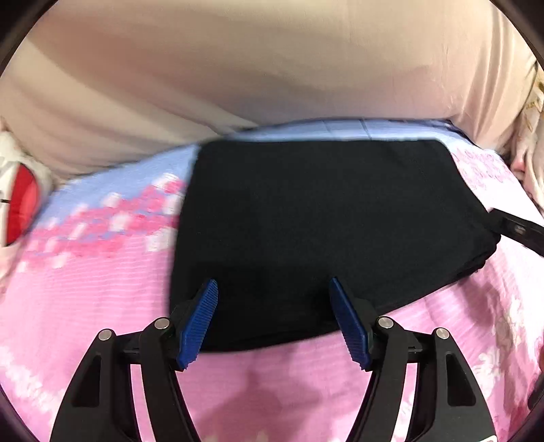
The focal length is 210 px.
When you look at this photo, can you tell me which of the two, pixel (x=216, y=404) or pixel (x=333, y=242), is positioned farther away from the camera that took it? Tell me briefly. As for pixel (x=216, y=404) and pixel (x=333, y=242), the farther away is pixel (x=333, y=242).
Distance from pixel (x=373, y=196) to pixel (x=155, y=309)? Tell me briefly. The segment joining pixel (x=155, y=309) and pixel (x=373, y=196) has a length of 23.6 centimetres.
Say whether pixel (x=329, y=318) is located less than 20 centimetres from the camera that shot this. yes
